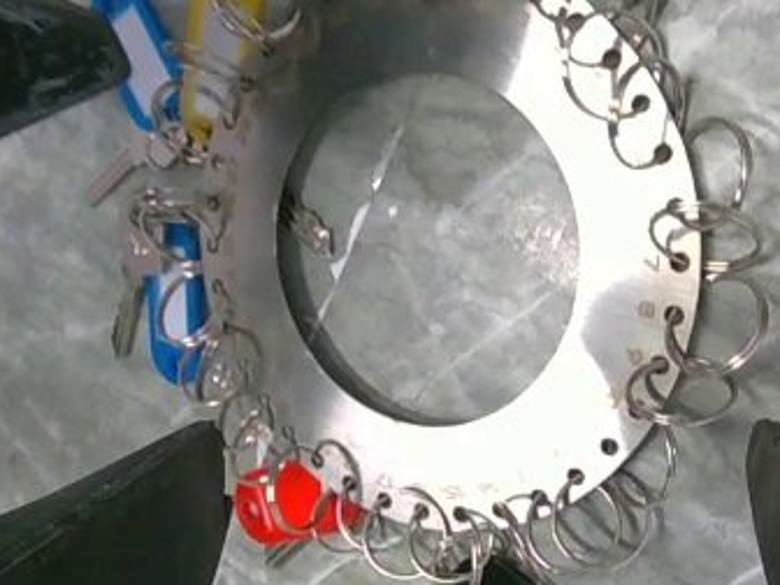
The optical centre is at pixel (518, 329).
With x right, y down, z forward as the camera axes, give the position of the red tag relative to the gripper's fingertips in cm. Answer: -5.4, 2.6, 10.4
